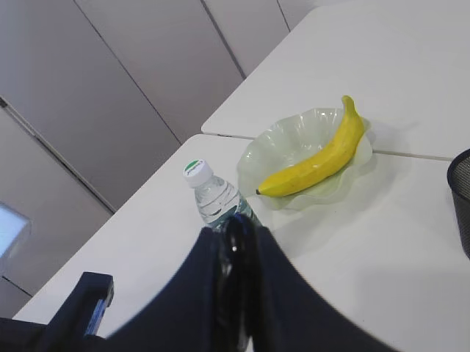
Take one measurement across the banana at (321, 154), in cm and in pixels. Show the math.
Real size ≈ 16.4 cm
Edges: (283, 196), (359, 115)
Size in pixels = sqrt((359 - 283)^2 + (196 - 115)^2) = 111 px
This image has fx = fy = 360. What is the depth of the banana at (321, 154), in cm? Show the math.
Depth = focal length * real size / size in pixels = 360 * 16.4 / 111 = 53.2 cm
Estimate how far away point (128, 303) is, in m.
0.569
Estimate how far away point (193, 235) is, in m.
0.618
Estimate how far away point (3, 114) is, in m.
1.088
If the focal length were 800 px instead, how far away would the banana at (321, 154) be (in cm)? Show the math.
Depth = focal length * real size / size in pixels = 800 * 16.4 / 111 = 118.2 cm
